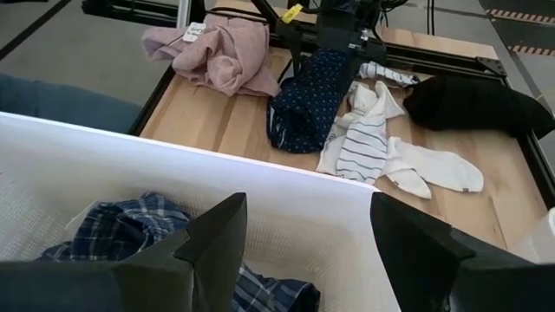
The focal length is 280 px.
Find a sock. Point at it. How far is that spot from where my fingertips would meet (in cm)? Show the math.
Where the fingertips would meet: at (308, 205), depth ≈ 10.9 cm
Sock: at (442, 168), depth ≈ 50.0 cm
Forward = object depth − fingertip depth = 50.0 − 10.9 = 39.1 cm
Right of the fingertips ≈ 28.0 cm
Down from the fingertips ≈ 0.2 cm
Total distance = √(forward² + right² + down²) = √(39.1² + 28.0² + 0.2²) = 48.1 cm
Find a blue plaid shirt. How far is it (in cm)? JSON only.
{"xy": [126, 225], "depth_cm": 27.1}
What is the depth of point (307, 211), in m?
0.256
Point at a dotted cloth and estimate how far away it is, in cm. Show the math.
Position in the image: (301, 113)
Opposite edges: (282, 88), (337, 112)
Apparent size = √((337 − 282)² + (112 − 88)²) = 60 px
Real size ≈ 10.8 cm
Distance = focal length × real size ÷ apparent size = 280 × 10.8 ÷ 60 = 50.4 cm
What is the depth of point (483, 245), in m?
0.064
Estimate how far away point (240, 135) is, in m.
0.508
